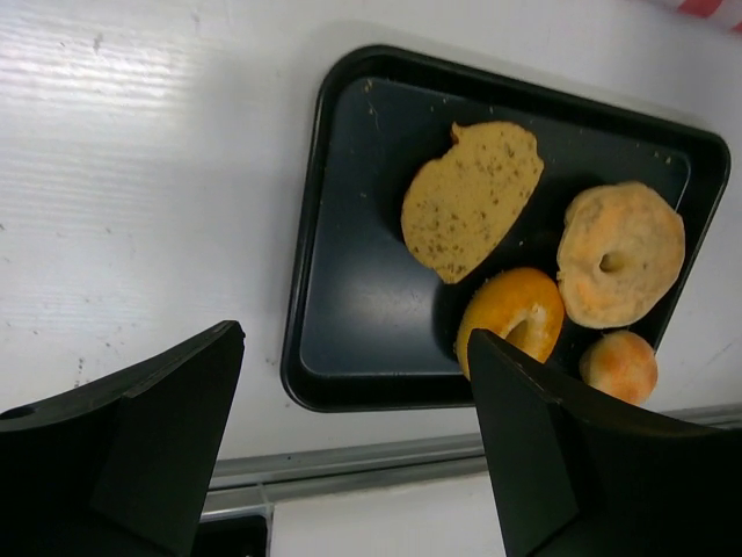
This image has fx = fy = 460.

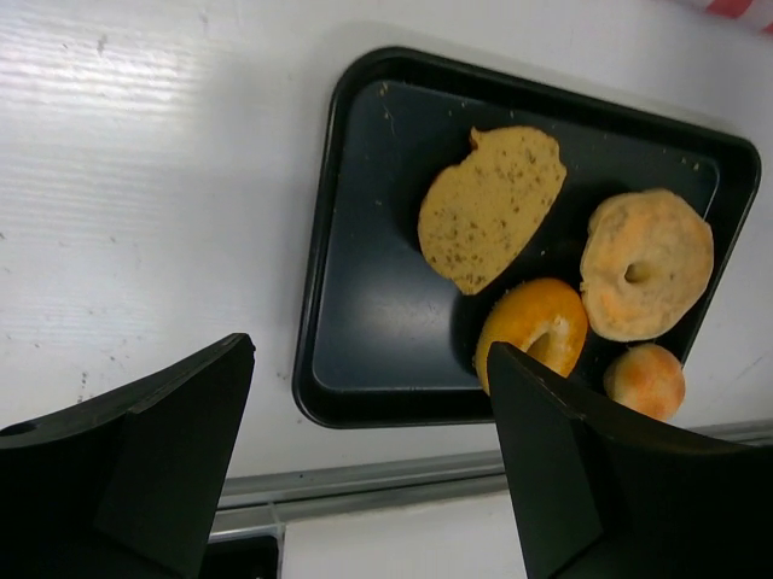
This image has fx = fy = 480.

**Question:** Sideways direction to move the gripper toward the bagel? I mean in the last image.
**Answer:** right

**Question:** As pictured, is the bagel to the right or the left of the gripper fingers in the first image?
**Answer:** right

